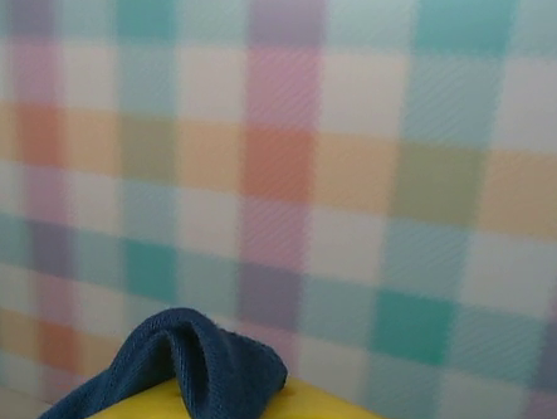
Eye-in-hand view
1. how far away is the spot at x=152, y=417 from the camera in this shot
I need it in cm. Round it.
7 cm.
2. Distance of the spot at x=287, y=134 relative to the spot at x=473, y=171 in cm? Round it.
20 cm.
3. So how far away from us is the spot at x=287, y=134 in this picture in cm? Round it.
56 cm.
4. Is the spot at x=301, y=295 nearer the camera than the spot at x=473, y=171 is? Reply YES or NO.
NO.
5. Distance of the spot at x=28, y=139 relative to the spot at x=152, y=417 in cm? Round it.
70 cm.
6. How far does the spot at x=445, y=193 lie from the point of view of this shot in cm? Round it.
54 cm.
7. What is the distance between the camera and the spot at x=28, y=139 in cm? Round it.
66 cm.
